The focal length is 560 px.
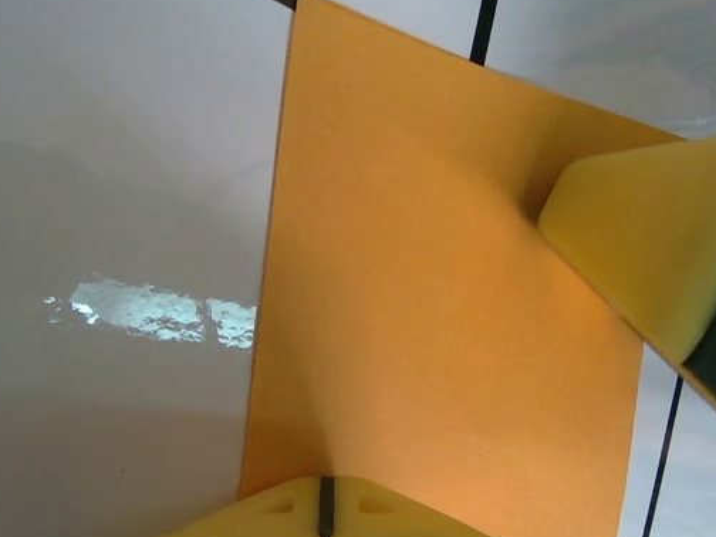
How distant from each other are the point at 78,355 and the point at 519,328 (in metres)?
0.08

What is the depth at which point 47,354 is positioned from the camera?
66 mm

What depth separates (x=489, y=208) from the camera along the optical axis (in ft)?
0.36

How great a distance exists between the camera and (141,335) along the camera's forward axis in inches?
2.88

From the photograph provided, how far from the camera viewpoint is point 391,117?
0.311ft

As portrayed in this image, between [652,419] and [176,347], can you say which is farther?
[652,419]

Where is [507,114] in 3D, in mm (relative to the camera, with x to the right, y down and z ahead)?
(28, -29, 110)

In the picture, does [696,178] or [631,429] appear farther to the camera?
[631,429]

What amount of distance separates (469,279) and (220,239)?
0.05 m

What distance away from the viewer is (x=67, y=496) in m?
0.07

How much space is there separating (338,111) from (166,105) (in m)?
0.03

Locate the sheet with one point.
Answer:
(434, 283)

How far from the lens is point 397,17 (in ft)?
0.31

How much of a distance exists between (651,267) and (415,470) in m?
0.05

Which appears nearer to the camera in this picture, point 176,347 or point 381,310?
point 176,347

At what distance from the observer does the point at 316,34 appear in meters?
0.09

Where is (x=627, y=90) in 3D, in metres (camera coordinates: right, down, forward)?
(0.060, -0.040, 0.133)

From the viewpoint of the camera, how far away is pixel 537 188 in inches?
4.60
